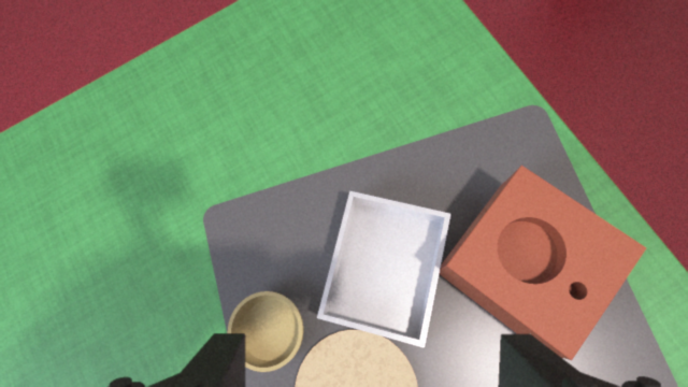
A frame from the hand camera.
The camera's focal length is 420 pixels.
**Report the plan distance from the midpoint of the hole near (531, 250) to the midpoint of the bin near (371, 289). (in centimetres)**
10.1 centimetres.

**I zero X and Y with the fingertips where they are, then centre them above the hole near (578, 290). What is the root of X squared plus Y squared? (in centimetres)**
13.7 centimetres.

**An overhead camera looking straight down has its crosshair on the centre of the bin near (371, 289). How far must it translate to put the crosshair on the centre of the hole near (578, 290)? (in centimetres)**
13.0 centimetres.

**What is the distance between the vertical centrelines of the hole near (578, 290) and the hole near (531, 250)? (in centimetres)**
3.9 centimetres.

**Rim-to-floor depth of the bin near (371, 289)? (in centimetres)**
2.5 centimetres.

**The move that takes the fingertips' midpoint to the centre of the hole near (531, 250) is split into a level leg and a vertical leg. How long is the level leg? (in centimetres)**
12.1 centimetres.

